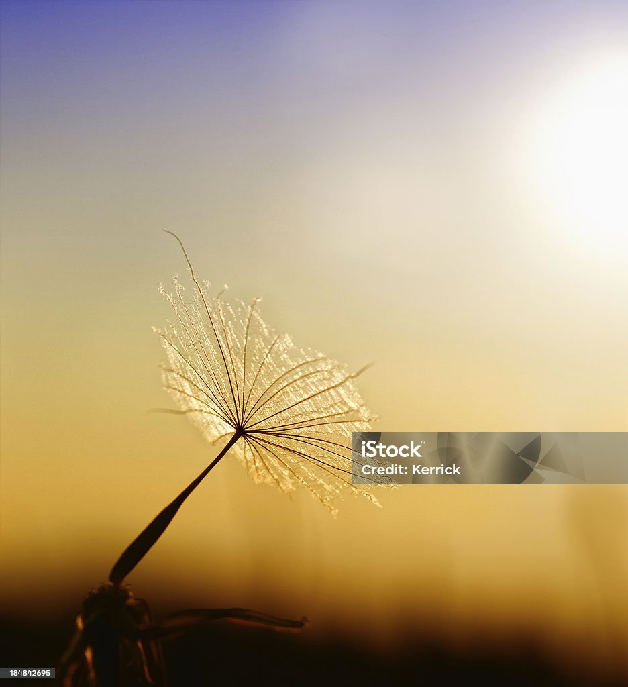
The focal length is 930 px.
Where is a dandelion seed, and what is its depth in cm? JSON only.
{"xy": [255, 402], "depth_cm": 11.6}
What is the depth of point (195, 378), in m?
0.12
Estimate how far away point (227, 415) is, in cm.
11.1
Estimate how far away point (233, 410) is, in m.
0.11
